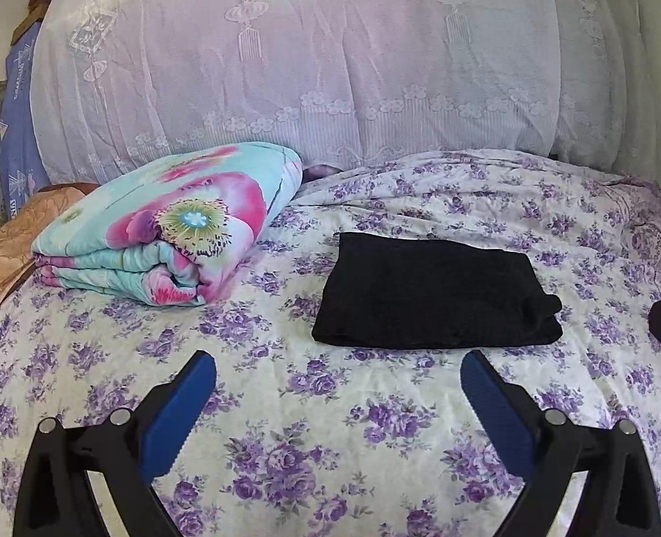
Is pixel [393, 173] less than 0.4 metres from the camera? nope
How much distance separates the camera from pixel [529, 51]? about 0.409 metres
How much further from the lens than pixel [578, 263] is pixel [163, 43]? about 0.066 metres
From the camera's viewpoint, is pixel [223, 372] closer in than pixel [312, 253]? yep
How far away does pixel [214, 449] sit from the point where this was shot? about 0.186 metres
